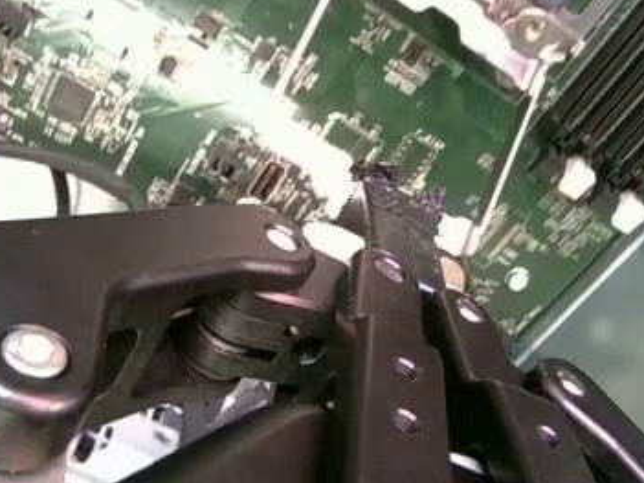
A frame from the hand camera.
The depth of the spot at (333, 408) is 3.4in.
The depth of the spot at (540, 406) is 4.0in.
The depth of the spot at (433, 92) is 8.2in.
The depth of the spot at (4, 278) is 3.0in.
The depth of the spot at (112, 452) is 6.5in.
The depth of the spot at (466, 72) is 8.0in.
